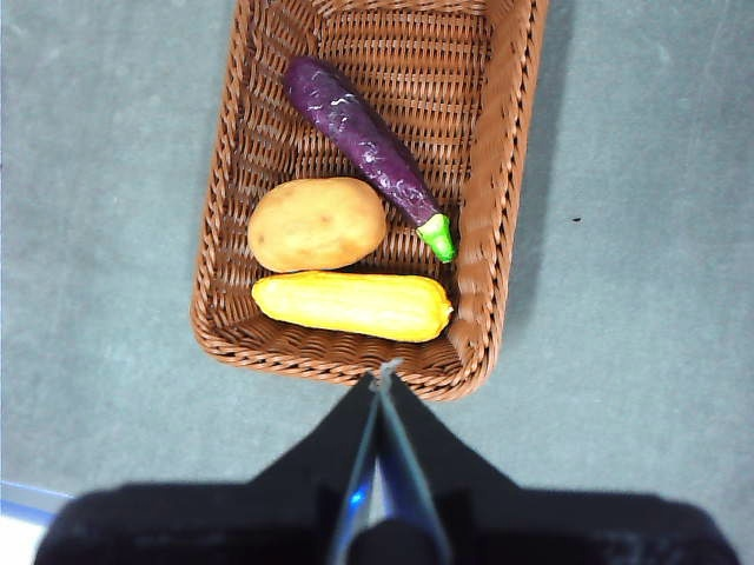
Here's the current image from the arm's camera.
If y coordinates were measured upward from the bottom edge of the photo, which of the purple eggplant or the potato would have the smaller y?

the potato

Which of the potato or the purple eggplant has the larger y coordinate if y increases upward in the image?

the purple eggplant

